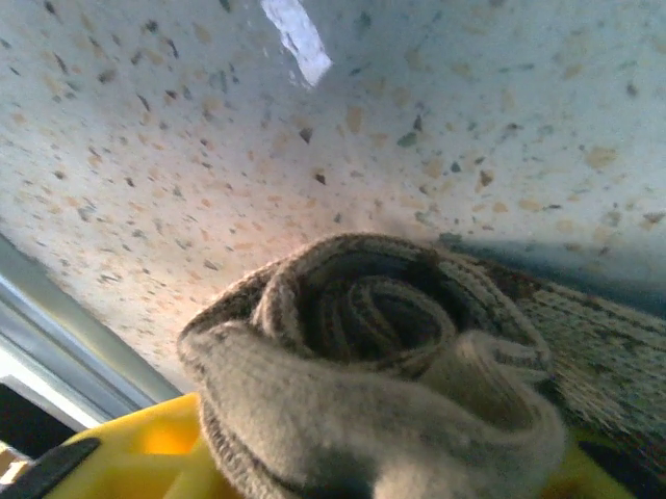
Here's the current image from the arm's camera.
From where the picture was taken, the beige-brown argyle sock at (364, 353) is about 0.073 m away.
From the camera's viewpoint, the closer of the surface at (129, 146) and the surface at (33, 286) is the surface at (129, 146).
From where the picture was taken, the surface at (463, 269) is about 0.070 m away.
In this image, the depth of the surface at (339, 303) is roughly 0.075 m.
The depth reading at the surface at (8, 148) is 0.091 m.
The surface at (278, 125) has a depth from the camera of 0.068 m.
